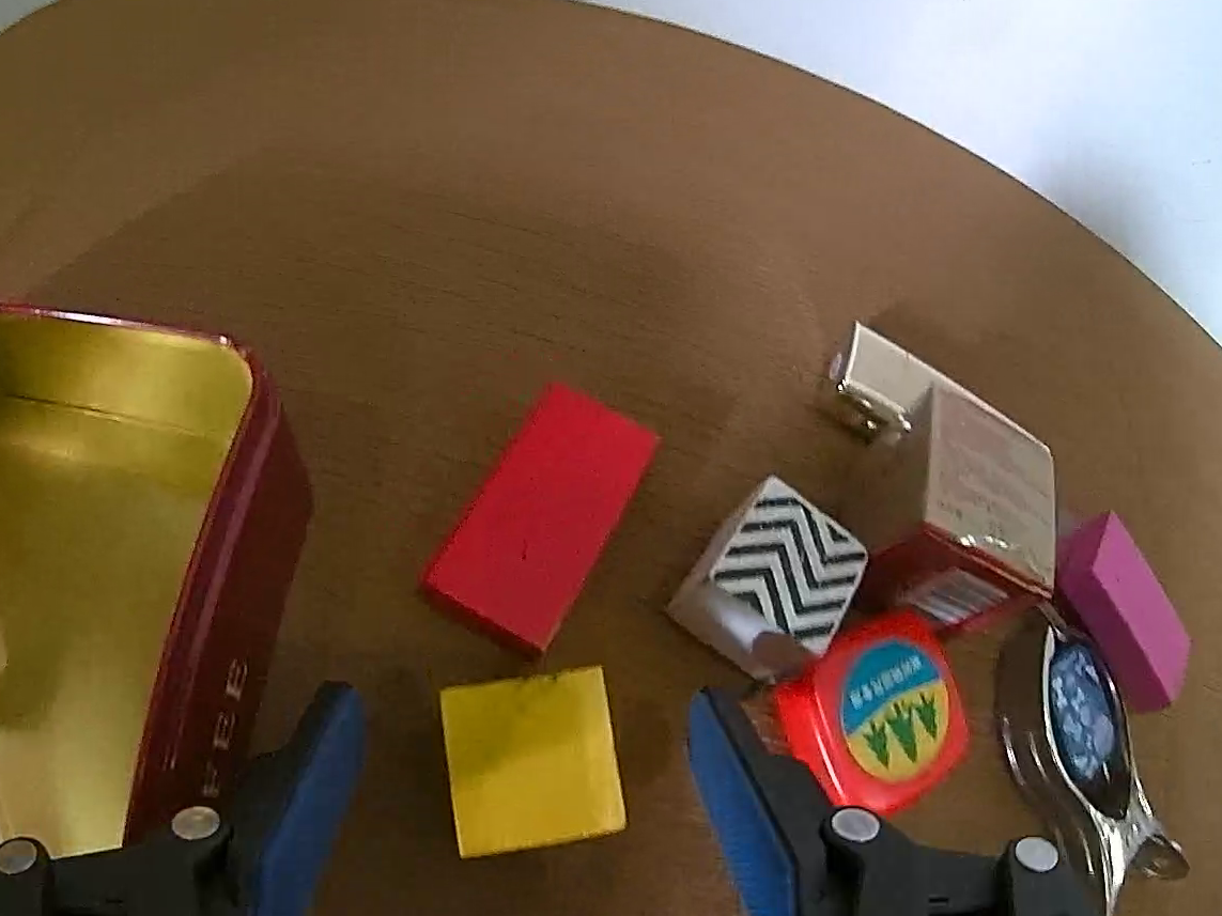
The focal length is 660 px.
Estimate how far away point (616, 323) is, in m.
0.176
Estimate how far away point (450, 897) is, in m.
0.119
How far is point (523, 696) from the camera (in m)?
0.113
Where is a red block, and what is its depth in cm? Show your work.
Location: (532, 533)
Opposite edges: (486, 482), (602, 548)
Size in the image = √((602 - 486)² + (548 - 482)²) = 133 px
Physical size ≈ 2.8 cm
Depth = focal length · physical size / size in the image = 660 · 2.8 / 133 = 13.9 cm
